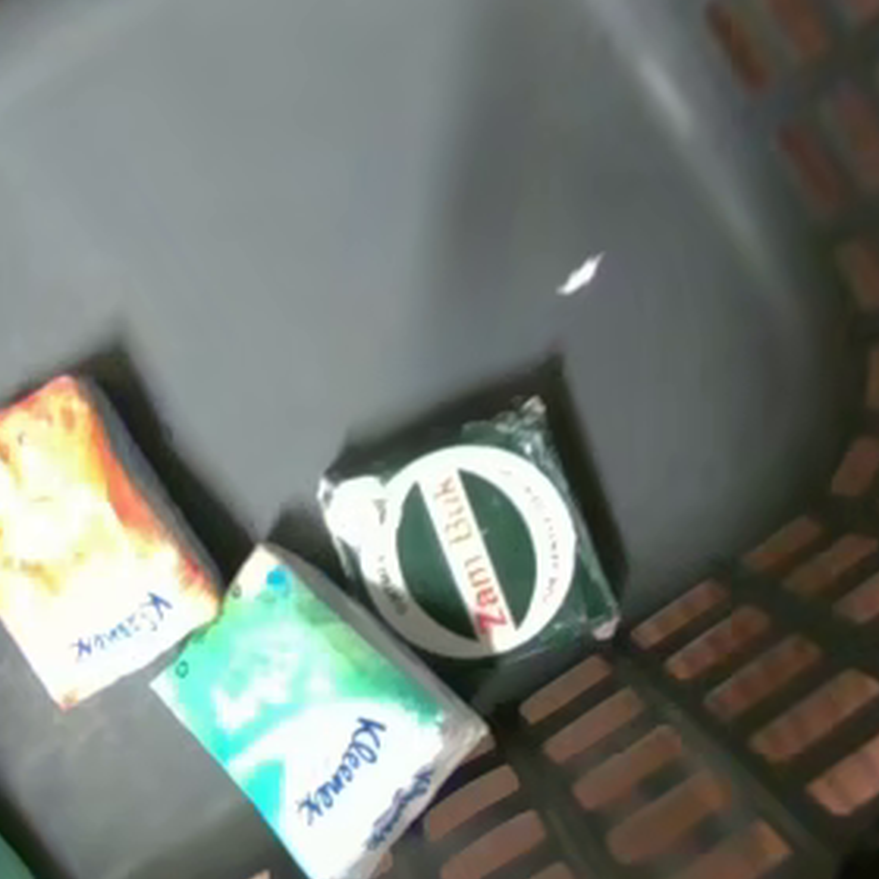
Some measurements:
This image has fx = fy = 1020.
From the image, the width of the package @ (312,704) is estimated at 2.8 in.
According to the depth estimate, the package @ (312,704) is 9.7 in from the camera.
